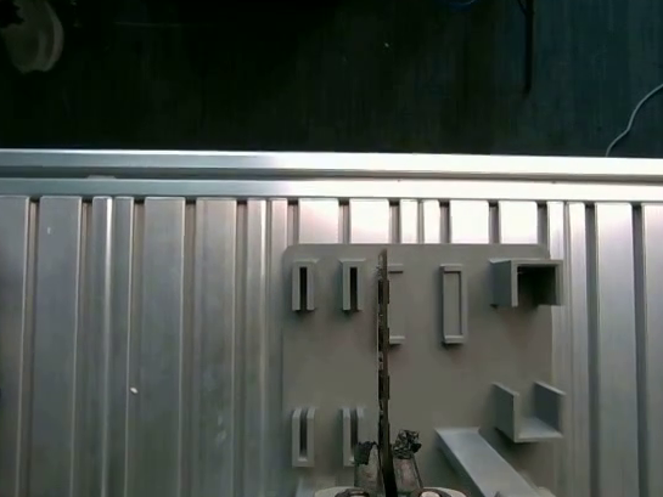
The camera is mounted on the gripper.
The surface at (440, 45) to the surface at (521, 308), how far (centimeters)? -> roughly 103.7 cm
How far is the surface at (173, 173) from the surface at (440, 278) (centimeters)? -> roughly 22.2 cm
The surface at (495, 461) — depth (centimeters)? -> roughly 29.1 cm
